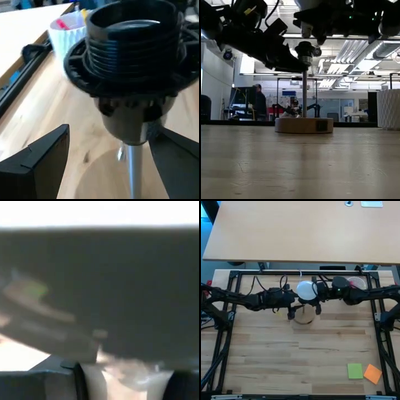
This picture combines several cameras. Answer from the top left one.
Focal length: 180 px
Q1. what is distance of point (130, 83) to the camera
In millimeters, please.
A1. 75 millimeters

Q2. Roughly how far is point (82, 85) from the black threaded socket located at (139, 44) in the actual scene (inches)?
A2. 1.1 inches

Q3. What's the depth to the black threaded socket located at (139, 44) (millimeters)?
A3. 67 millimeters

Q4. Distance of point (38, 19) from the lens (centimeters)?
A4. 89.1 centimeters

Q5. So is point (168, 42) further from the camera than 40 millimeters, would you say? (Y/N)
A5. Y

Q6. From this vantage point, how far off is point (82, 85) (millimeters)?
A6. 79 millimeters

